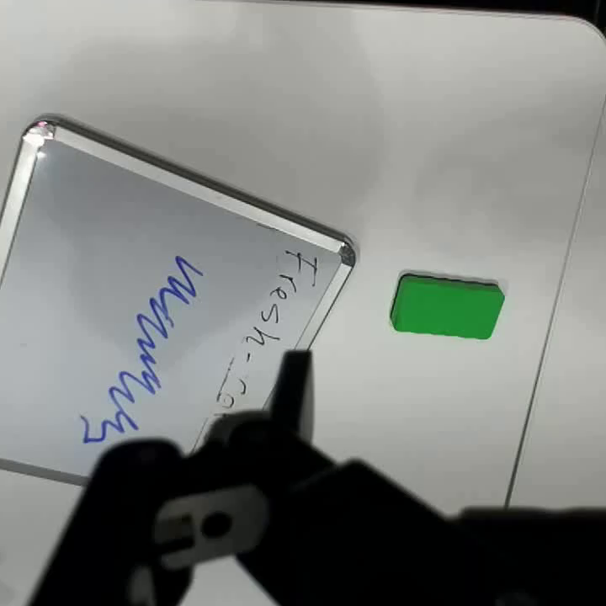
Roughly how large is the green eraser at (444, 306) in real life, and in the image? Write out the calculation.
Physical span ≈ 10.8 cm
Edges: (393, 301), (498, 313)
Span in the image = sqrt((498 - 393)^2 + (313 - 301)^2) = 106 px
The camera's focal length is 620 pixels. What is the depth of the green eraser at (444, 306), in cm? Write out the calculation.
Depth = focal length * physical span / span in the image = 620 * 10.8 / 106 = 63.2 cm
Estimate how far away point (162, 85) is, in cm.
47.0
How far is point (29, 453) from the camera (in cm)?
62.4
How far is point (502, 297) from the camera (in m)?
0.610
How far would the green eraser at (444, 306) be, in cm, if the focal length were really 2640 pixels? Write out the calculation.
Depth = focal length * physical span / span in the image = 2640 * 10.8 / 106 = 269.0 cm
